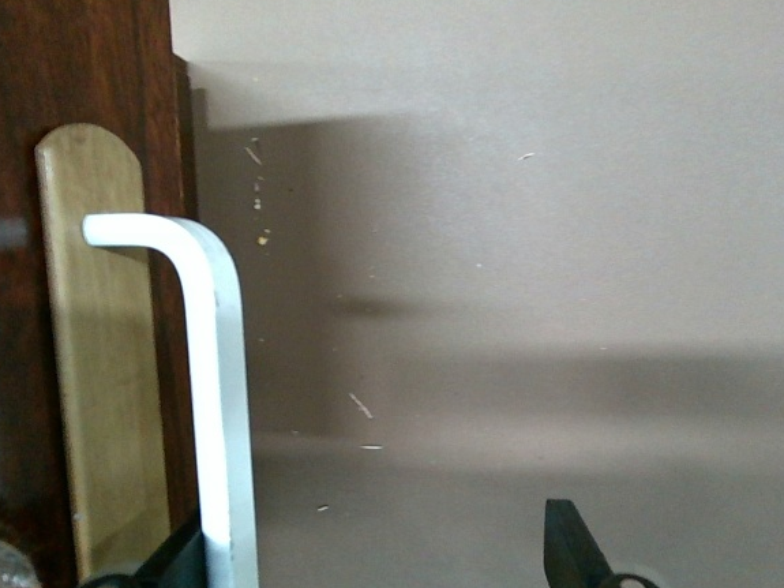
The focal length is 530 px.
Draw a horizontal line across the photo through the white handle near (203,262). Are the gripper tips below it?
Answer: yes
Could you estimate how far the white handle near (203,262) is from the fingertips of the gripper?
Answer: around 9.5 centimeters
